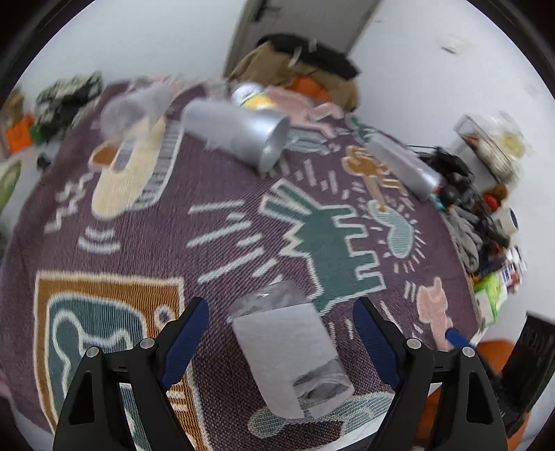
camera depth of pixel [149, 315] (millimeters) ... 153
direct distance pixel [244, 235]–pixel [181, 234] (millimeters) ... 67
pixel [254, 132] compared to pixel [446, 234], nearer ... pixel [254, 132]
